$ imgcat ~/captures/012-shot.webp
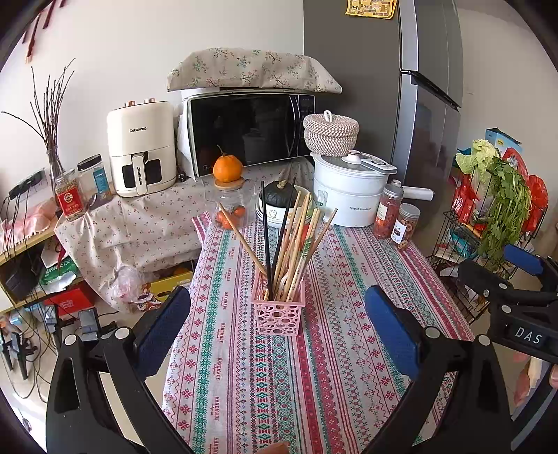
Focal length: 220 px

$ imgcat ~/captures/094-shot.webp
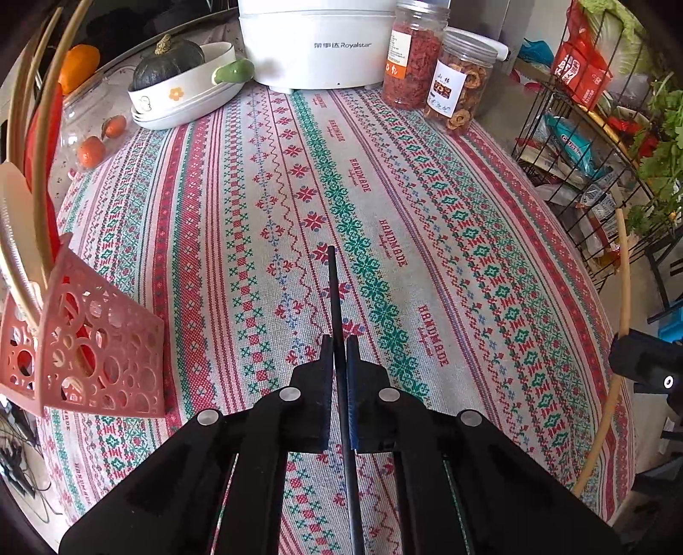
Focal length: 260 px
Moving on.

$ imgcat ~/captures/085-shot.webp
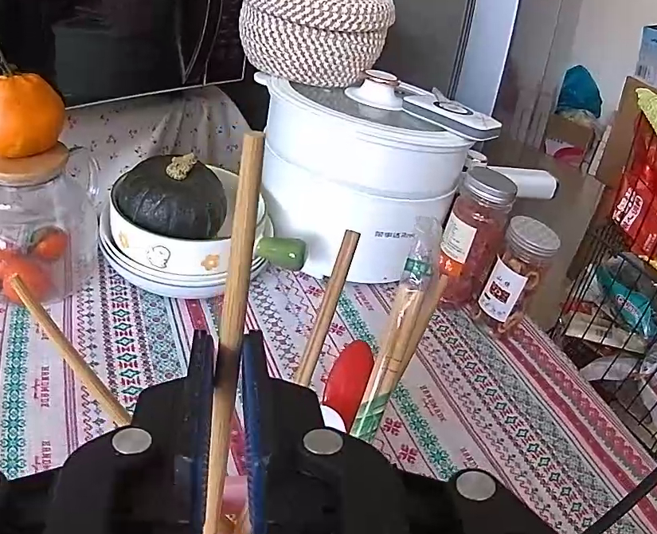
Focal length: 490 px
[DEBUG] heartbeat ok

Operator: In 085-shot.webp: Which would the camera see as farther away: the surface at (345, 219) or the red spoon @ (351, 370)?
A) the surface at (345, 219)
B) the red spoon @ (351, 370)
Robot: A)
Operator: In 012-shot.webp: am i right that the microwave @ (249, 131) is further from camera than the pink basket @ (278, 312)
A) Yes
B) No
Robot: A)
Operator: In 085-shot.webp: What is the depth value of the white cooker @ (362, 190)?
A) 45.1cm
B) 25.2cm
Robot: A)
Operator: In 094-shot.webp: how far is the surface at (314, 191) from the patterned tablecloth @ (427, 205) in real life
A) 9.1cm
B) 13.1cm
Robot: A)
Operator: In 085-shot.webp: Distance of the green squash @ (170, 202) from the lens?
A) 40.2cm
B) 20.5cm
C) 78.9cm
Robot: A)
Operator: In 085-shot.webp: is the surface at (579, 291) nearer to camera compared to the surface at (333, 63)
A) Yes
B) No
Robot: B)
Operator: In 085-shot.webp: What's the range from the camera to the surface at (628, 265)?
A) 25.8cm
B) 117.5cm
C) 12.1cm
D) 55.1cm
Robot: D)
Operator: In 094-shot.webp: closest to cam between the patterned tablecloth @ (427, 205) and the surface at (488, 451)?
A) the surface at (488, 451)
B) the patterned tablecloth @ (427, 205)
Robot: A)
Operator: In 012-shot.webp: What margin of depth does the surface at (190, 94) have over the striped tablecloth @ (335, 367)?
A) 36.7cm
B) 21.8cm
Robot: B)
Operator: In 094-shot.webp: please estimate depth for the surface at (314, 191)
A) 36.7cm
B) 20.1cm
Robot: B)
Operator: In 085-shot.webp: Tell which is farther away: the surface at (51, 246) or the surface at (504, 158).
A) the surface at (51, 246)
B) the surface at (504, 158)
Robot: B)
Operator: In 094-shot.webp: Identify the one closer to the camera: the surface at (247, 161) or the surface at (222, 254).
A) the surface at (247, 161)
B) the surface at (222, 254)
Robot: B)
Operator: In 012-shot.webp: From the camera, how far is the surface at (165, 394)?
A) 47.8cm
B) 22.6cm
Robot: B)
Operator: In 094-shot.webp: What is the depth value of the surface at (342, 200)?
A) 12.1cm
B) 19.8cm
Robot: B)
